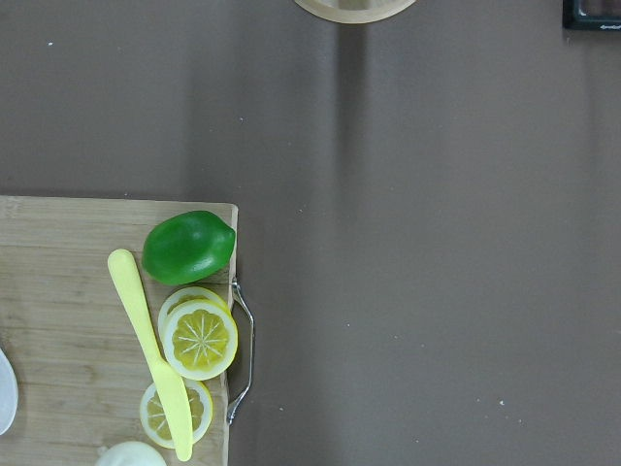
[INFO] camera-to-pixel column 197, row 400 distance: 13.8 inches
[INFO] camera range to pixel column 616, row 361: 13.8 inches
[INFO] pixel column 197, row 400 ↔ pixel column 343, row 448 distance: 4.8 inches
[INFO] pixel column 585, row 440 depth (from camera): 13.8 inches
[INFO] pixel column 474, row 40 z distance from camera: 14.4 inches
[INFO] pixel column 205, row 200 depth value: 14.7 inches
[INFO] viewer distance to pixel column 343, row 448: 14.2 inches
